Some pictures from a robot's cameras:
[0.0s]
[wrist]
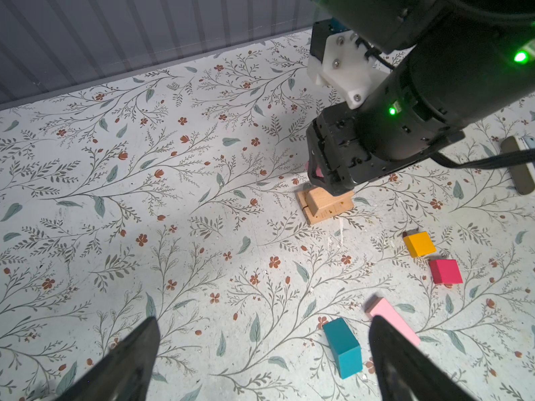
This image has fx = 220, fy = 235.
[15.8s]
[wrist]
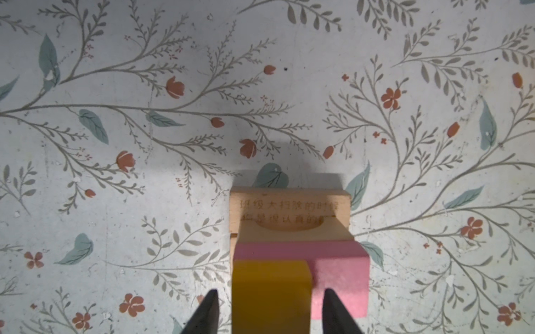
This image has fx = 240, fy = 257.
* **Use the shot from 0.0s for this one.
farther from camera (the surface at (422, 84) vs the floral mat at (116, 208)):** floral mat at (116, 208)
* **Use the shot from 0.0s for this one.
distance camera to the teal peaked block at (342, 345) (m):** 0.270
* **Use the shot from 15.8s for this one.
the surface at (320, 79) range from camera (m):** 0.150
